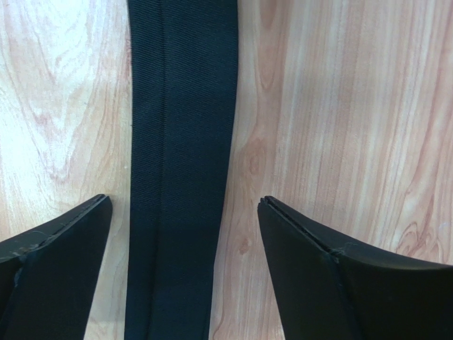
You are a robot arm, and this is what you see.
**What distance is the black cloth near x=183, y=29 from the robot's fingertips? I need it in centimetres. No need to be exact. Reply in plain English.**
Looks like 8 cm.

